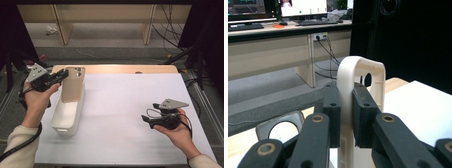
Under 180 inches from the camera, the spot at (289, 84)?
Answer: Yes
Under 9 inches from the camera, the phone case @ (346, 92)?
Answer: Yes
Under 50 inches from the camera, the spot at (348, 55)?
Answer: No
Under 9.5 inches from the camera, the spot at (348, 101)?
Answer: Yes
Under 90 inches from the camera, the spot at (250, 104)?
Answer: Yes
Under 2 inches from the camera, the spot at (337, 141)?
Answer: No
